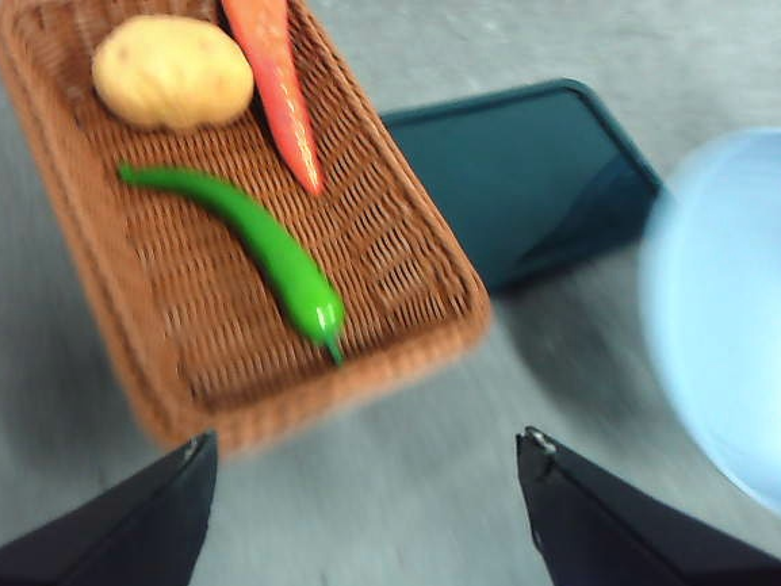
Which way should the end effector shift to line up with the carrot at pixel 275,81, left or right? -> Left.
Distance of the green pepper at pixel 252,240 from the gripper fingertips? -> ~0.24 meters.
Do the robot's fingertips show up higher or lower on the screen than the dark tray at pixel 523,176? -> Lower.
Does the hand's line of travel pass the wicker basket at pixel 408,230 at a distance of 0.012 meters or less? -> No.
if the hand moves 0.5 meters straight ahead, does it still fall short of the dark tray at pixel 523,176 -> No.
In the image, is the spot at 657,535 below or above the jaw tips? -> Below.
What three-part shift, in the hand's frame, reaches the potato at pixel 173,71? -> 0.11 meters left, then 0.08 meters up, then 0.27 meters forward.
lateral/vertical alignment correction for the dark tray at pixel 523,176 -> 0.12 meters right, then 0.01 meters up.
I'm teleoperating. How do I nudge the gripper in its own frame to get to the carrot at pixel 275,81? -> 0.06 meters left, then 0.08 meters up, then 0.30 meters forward.
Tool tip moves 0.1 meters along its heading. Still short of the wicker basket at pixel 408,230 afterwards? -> Yes.
